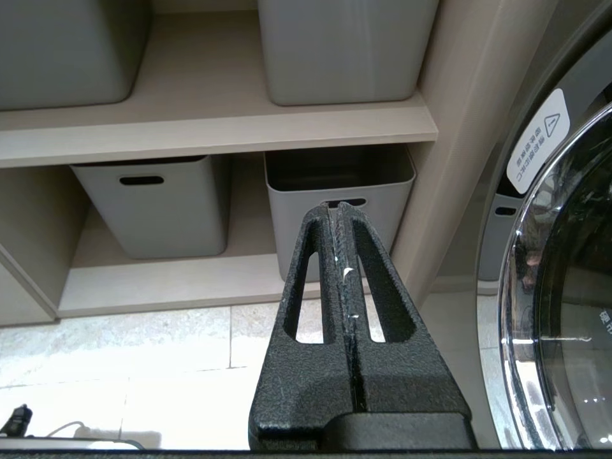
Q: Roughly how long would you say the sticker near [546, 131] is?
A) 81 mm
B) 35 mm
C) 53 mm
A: A)
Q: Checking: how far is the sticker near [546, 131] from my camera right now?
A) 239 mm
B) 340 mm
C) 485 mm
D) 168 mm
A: B)
